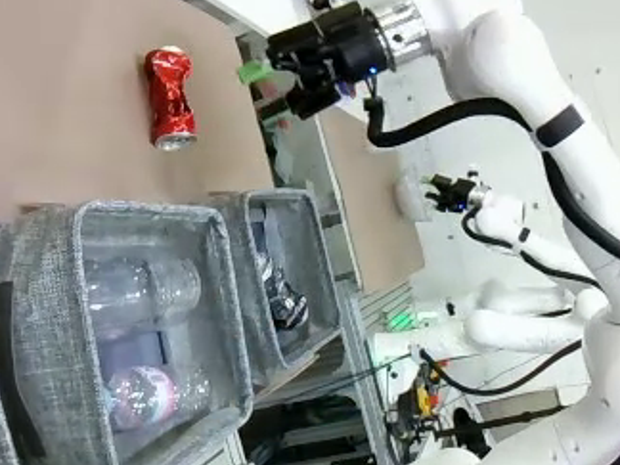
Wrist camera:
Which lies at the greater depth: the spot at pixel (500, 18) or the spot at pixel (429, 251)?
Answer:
spot at pixel (429, 251)
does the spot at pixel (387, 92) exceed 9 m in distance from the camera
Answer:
no
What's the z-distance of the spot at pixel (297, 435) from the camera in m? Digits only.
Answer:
2.28
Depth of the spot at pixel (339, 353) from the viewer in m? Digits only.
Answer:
2.08
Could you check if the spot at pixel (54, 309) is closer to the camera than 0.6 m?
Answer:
yes
